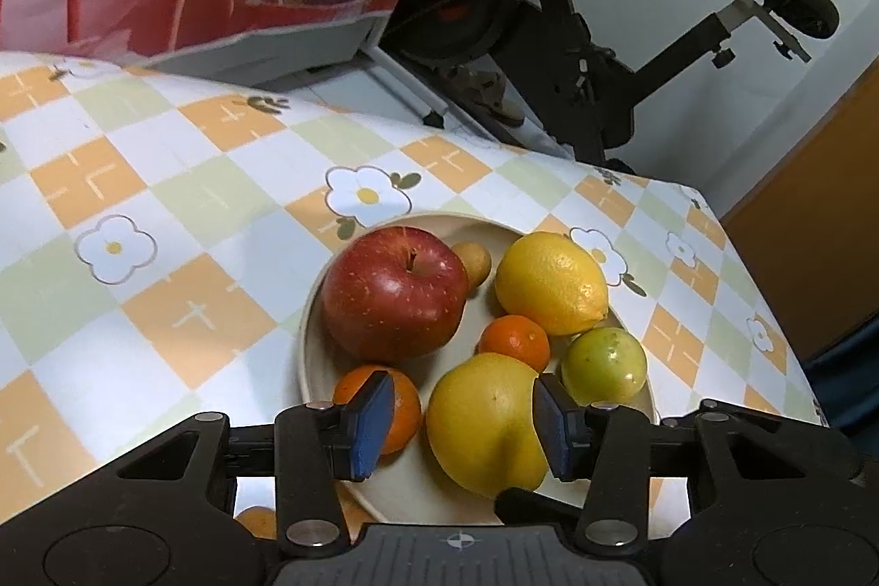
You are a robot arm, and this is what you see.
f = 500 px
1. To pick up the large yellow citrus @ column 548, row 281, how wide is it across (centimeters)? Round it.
6cm
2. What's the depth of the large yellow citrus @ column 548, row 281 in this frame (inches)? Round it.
10in
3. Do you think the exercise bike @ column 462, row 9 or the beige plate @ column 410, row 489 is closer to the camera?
The beige plate
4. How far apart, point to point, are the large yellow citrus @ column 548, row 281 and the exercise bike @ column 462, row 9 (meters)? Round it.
1.10m
